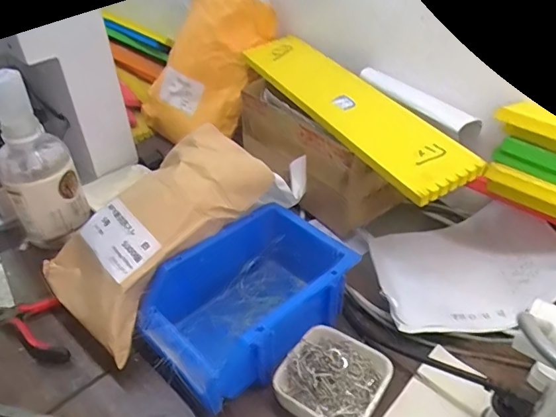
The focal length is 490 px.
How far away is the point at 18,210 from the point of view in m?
0.533

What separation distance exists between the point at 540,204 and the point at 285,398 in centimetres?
28.2

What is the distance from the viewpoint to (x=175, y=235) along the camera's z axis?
45.4 cm

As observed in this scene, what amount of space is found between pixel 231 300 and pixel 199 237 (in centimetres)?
7.8

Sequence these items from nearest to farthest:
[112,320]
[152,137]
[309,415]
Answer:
[309,415], [112,320], [152,137]

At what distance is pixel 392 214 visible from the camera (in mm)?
606

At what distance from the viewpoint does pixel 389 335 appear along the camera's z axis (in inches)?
18.66

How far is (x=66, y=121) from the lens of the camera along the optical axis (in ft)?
2.053

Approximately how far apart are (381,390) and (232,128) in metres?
0.441

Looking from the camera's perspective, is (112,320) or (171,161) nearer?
(112,320)

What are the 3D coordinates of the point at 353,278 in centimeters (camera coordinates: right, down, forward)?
(8.5, 7.9, 54.7)

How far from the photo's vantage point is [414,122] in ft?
1.620

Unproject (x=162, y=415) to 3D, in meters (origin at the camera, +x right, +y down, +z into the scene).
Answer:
(-0.098, 0.176, 0.413)

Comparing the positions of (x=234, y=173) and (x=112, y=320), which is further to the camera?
(x=234, y=173)

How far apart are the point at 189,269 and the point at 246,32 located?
378 millimetres

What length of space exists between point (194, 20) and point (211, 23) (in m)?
0.023

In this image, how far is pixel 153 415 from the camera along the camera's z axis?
0.413m

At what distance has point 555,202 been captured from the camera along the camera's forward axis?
1.383 ft

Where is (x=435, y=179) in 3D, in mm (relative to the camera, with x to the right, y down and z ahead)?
(141, -26, 436)

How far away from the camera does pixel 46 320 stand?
19.71 inches

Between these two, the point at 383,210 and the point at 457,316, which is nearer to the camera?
the point at 457,316

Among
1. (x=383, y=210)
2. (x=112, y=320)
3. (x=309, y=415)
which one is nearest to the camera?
(x=309, y=415)

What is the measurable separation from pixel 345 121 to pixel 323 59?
135 millimetres
